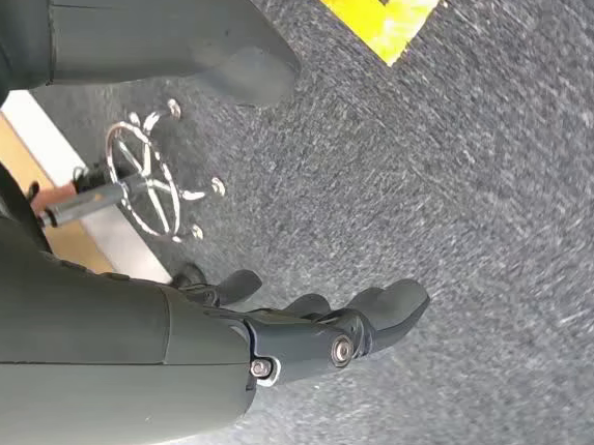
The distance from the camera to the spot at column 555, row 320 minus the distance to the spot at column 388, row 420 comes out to -48.0 cm.
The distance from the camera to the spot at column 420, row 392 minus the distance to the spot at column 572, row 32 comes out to 53.5 cm.
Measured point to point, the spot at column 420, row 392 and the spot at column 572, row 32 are 85.2 cm apart.
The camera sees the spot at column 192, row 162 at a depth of 128.9 cm.
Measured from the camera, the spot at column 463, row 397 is 99.6 cm away.
